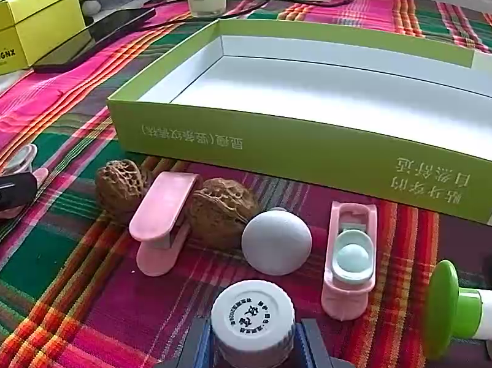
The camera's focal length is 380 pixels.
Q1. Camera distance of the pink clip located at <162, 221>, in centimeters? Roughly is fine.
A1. Roughly 14 centimeters

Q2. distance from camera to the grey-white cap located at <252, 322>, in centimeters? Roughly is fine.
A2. Roughly 12 centimeters

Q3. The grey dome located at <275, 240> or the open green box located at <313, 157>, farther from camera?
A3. The open green box

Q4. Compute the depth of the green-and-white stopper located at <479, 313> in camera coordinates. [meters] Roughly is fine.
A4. Roughly 0.10 meters

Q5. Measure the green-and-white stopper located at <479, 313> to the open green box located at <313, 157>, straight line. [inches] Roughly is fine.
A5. Roughly 4 inches

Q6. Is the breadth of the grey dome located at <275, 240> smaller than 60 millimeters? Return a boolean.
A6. True

